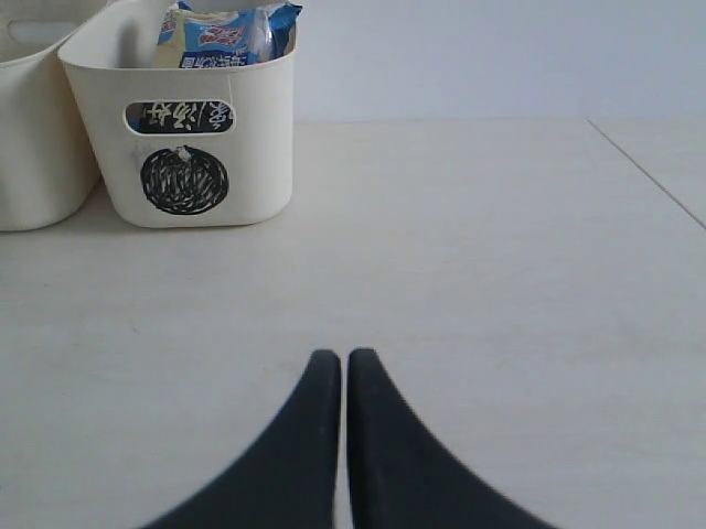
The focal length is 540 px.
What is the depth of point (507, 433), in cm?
30.7
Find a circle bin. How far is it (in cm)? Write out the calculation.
Position in the image: (259, 142)
Opposite edges: (82, 114), (292, 114)
Span in the image = 292 − 82 = 210 px
True span ≈ 15.6 cm
Depth = focal length × true span / span in the image = 540 × 15.6 / 210 = 40.1 cm
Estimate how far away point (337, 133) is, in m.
0.64
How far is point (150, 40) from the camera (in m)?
0.57
